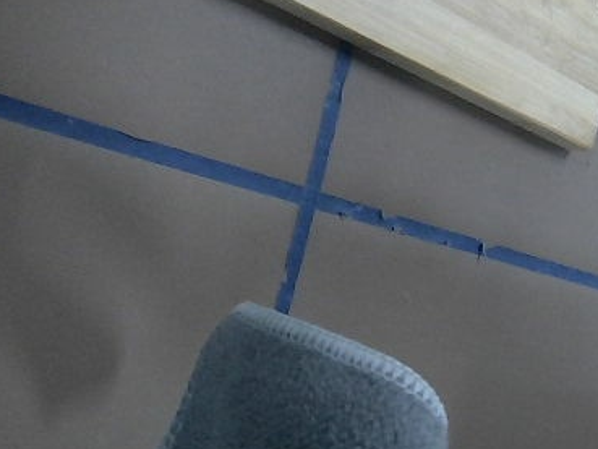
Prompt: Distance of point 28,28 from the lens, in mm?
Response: 338 mm

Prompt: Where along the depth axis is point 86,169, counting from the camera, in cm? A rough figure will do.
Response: 35 cm

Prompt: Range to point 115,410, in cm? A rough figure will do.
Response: 37 cm

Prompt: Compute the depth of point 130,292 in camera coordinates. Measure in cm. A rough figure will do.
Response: 36 cm

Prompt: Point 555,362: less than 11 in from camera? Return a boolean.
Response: False

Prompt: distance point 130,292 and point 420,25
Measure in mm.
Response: 208 mm

